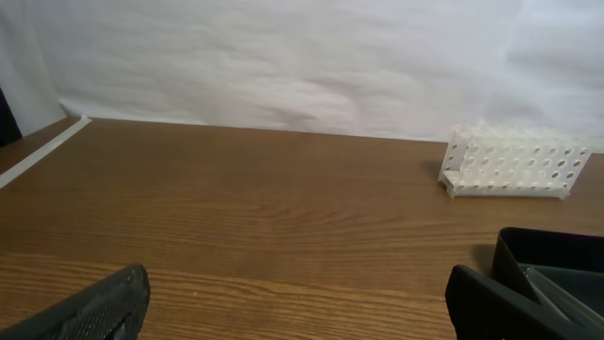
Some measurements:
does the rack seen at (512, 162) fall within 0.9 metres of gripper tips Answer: yes
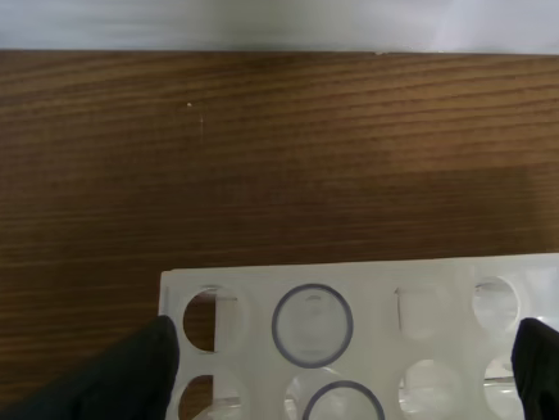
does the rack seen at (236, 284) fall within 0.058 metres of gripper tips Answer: yes
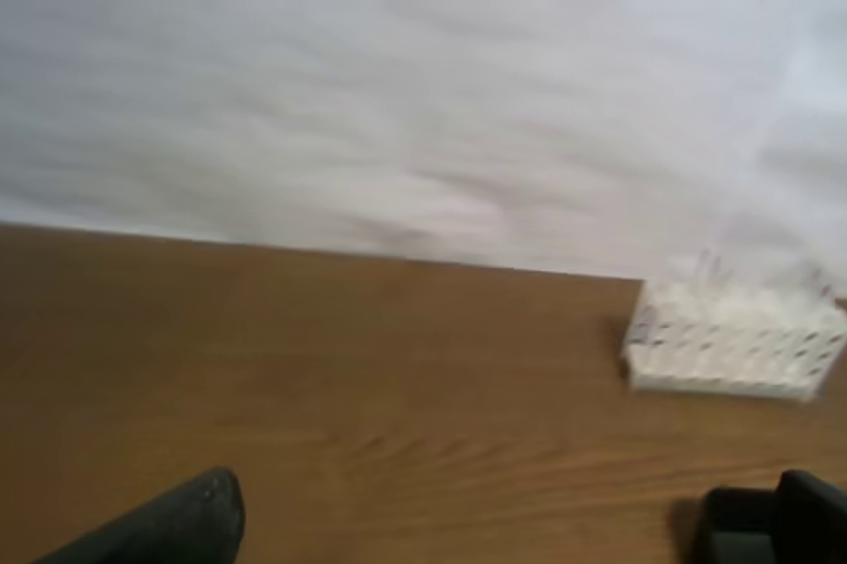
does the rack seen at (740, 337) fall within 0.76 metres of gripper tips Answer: yes
